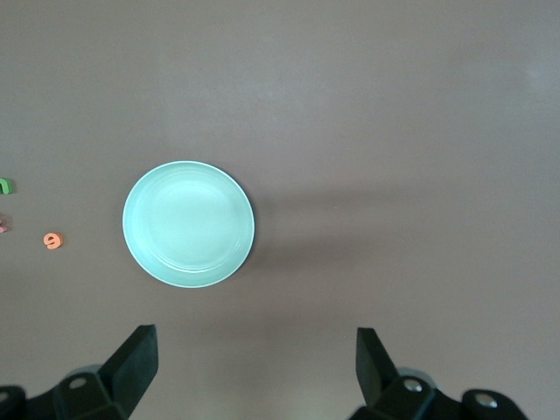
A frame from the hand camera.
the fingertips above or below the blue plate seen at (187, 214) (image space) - below
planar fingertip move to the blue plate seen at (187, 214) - 13 cm to the left / 1 cm up
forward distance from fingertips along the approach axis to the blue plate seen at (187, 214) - 37 cm
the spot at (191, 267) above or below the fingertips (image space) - above
